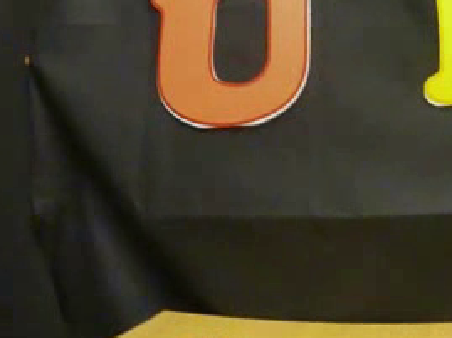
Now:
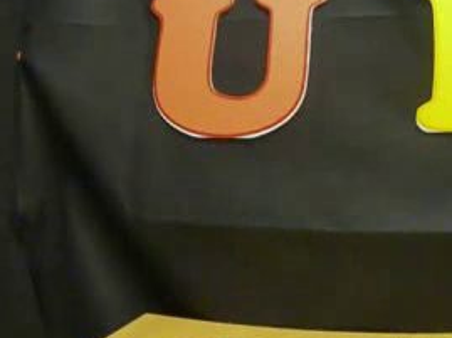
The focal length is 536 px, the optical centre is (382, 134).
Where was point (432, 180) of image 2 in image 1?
[446, 158]
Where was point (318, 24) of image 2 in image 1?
[317, 2]
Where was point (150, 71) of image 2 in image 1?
[153, 65]
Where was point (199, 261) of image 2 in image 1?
[214, 253]
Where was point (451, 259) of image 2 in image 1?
out of view
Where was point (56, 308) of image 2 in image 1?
[79, 309]
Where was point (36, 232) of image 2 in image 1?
[54, 232]
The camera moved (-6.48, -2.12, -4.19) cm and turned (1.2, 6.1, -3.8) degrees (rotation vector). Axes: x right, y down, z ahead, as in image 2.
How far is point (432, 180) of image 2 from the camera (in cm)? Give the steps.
Same point in image 1: (446, 158)
Lens distortion: too large to triangulate
Depth by eye: about 76.0 cm
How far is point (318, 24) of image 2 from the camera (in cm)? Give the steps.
Same point in image 1: (317, 2)
Lens distortion: too large to triangulate
Depth by eye: about 78.4 cm
